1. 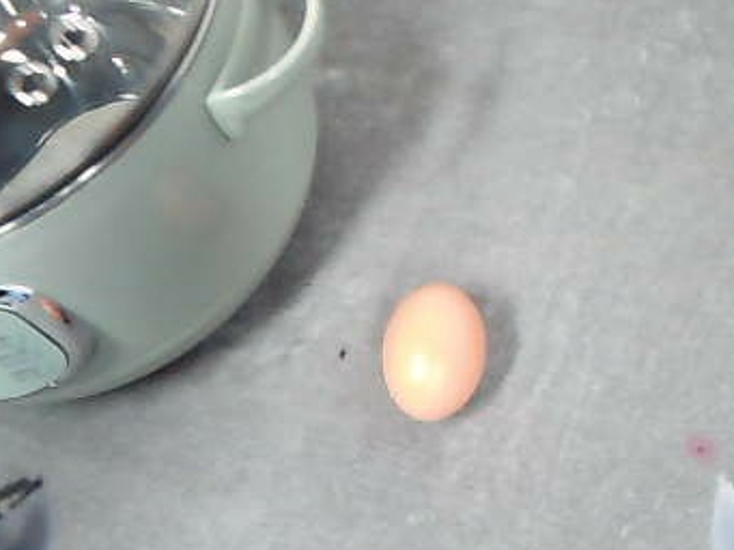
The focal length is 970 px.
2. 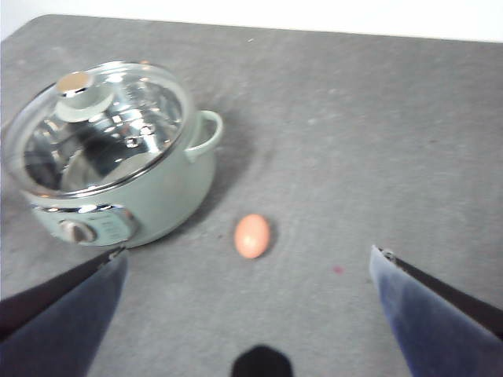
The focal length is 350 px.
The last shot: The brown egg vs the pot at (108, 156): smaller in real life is the brown egg.
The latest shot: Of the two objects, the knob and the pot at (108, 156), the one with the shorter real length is the knob.
